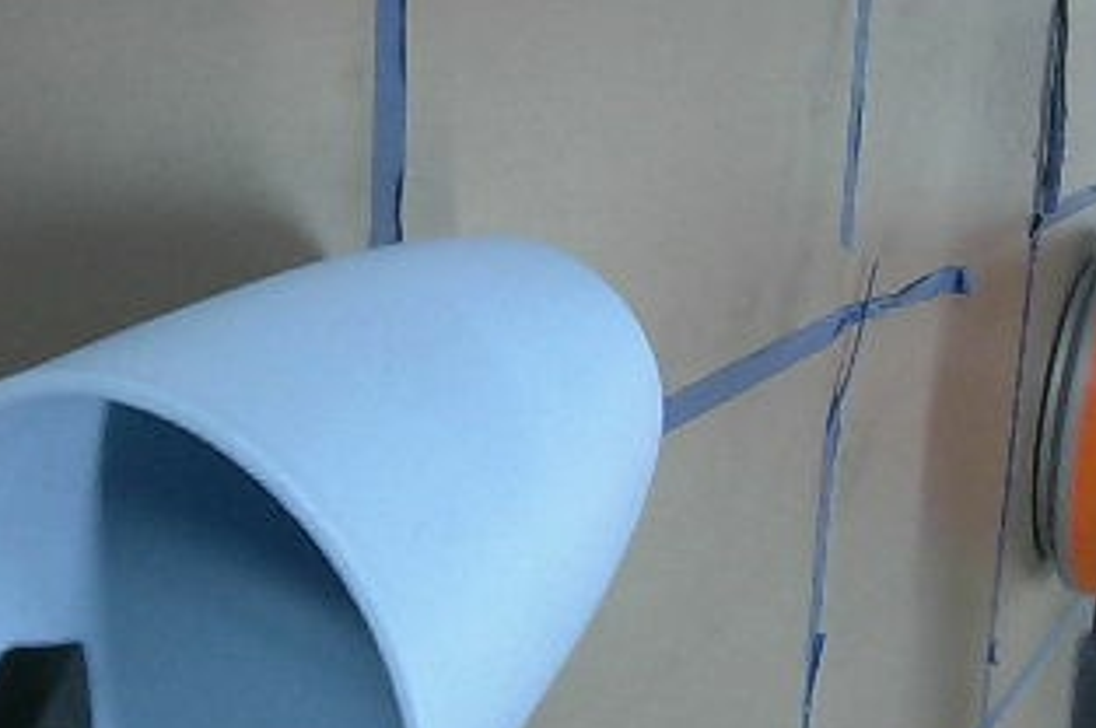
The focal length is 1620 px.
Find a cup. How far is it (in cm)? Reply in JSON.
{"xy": [320, 512], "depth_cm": 17.7}
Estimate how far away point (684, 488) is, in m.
0.42
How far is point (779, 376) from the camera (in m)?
0.47
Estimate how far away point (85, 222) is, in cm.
23.1
